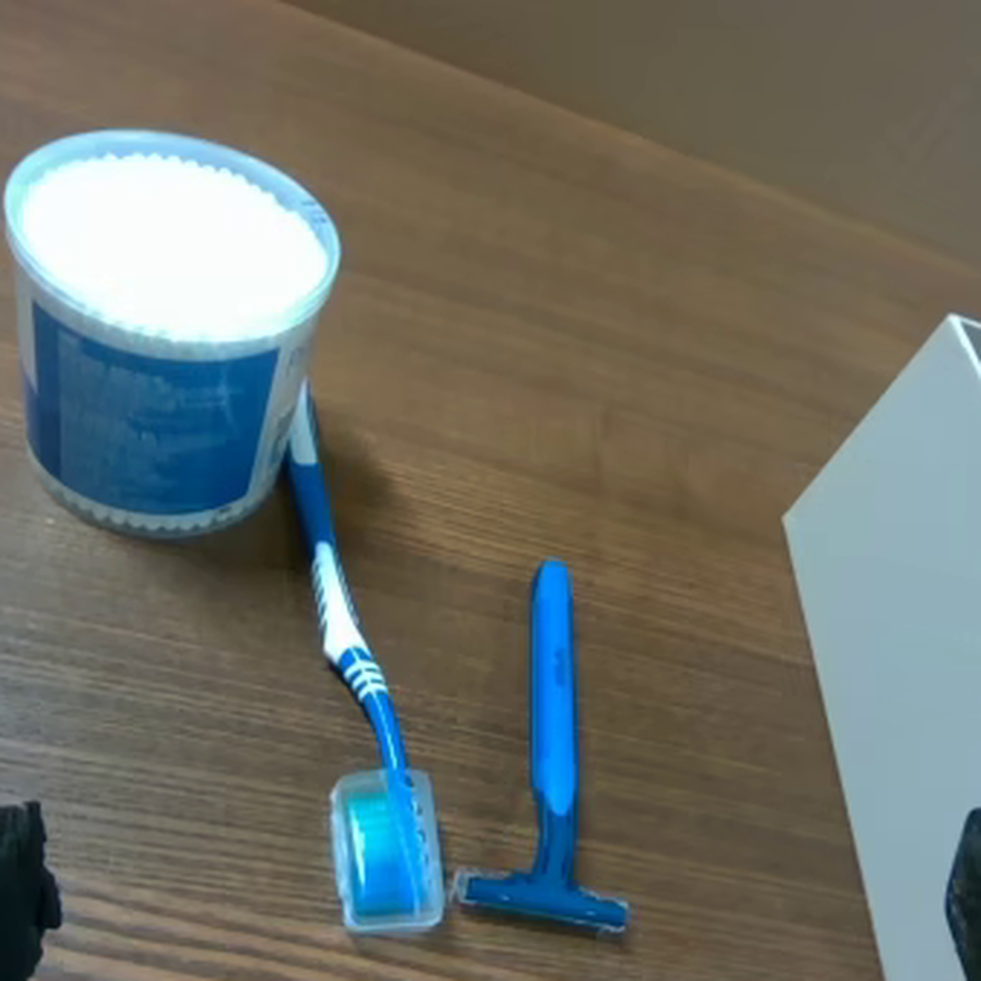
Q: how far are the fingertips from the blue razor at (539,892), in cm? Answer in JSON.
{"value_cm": 15}
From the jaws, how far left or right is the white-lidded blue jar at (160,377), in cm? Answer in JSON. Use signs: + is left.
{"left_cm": 8}
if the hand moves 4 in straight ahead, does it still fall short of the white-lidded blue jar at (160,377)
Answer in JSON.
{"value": true}
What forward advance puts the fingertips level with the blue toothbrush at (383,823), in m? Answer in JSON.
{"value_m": 0.10}
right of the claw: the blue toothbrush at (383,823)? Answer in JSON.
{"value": false}
